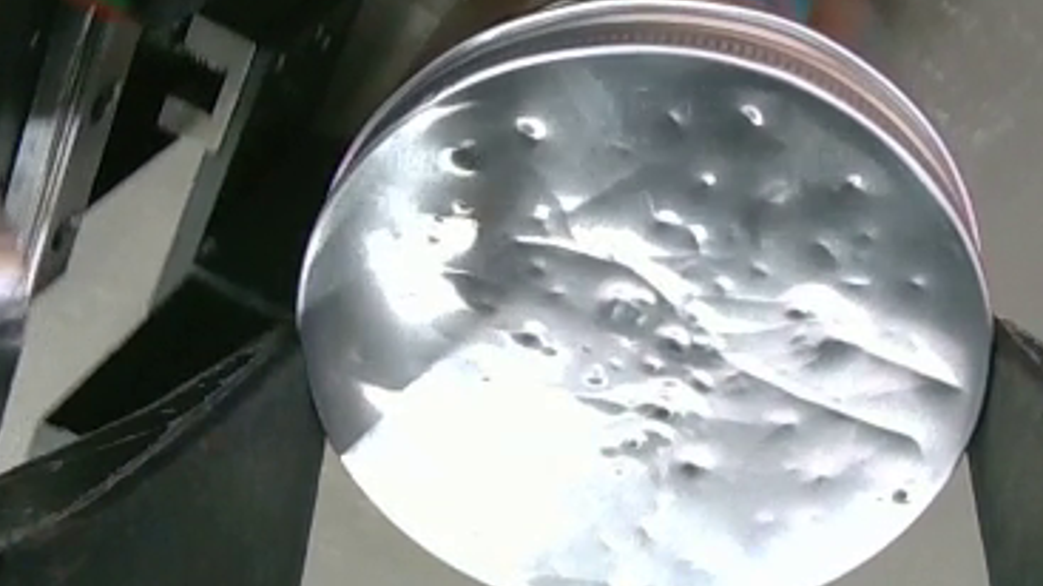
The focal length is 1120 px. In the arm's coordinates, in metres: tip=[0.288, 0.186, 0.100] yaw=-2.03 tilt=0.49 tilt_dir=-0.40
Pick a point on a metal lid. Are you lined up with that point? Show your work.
Metal lid: at (646, 311)
Spot straight below the gripper: (654, 342)
Offset right in the picture ~ -0.001 m
Offset up in the picture ~ 0.013 m
Picture right, in the arm's axes = (cos(yaw), sin(yaw)) = (cos(-2.03), sin(-2.03)) = (-0.443, -0.896)
Picture up, in the arm's axes = (-sin(yaw), cos(yaw)) = (0.896, -0.443)
Move = offset right * picture right + offset up * picture up = -0.001 * (-0.443, -0.896) + 0.013 * (0.896, -0.443) = (0.012, -0.005) m
New position = tip + move = (0.288, 0.186) + (0.012, -0.005) = (0.300, 0.181) m
Length of the move = sqrt(0.012**2 + (-0.005)**2) = 0.013 m
Lined up (within 0.02 m)? 0.013 < 0.02, so yes
